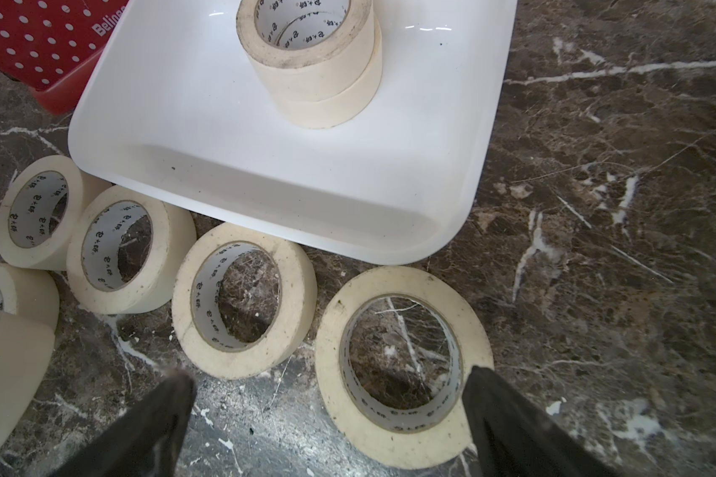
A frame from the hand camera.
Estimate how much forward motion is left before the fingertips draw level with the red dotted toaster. Close to 11 in.
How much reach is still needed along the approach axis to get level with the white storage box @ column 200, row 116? The white storage box: 11 in.
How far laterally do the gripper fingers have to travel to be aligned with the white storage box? Roughly 6 in left.
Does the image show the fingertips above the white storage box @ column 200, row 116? No.
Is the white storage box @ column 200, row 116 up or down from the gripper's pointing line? Move up.
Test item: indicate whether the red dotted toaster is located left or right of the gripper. It's left for the red dotted toaster.
